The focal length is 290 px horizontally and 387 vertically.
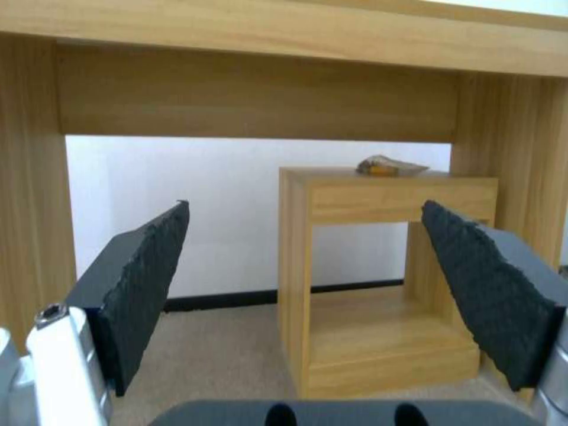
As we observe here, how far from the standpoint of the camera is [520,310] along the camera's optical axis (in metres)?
0.078

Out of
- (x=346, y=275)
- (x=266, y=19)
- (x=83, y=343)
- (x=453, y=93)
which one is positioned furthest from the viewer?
(x=346, y=275)

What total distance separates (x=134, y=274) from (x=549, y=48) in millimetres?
898

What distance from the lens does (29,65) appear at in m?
0.654

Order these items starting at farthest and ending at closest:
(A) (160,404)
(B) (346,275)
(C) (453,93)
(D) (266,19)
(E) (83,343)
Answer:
1. (B) (346,275)
2. (C) (453,93)
3. (A) (160,404)
4. (D) (266,19)
5. (E) (83,343)

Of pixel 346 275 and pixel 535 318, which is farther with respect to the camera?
pixel 346 275

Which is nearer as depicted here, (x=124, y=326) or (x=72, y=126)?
(x=124, y=326)

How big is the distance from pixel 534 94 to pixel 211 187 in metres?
1.080

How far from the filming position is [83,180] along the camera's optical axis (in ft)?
3.598

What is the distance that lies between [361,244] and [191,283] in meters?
0.777

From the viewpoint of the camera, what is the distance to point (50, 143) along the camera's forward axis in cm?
72.6

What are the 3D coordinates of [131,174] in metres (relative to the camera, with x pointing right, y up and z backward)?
(-0.605, 0.107, -1.118)

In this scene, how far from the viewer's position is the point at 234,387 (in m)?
0.819

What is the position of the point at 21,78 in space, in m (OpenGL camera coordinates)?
(-0.581, 0.218, -0.626)

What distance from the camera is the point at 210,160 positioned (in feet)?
3.823

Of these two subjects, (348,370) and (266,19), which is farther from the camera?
(348,370)

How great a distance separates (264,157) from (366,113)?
0.445 m

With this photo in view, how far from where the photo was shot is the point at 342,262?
133.9 centimetres

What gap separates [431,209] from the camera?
0.117 meters

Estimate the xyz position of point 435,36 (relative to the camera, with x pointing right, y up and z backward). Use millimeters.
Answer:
(315, 275, -598)

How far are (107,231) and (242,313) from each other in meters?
0.589

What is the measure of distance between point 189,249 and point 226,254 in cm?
15.5

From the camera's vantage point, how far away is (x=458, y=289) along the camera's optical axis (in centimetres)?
10.3
